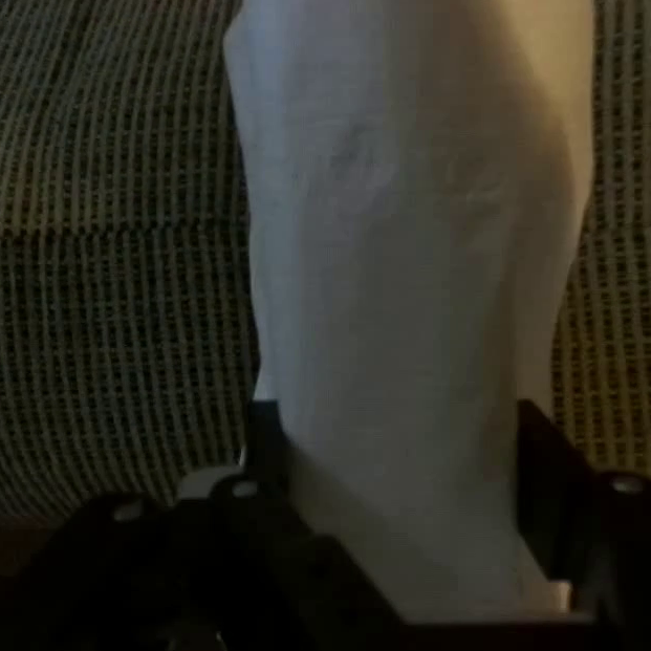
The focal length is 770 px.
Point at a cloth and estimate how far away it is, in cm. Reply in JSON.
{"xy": [409, 82], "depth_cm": 14.1}
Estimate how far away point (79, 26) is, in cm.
28.5
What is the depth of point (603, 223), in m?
0.207
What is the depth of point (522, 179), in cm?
14.5
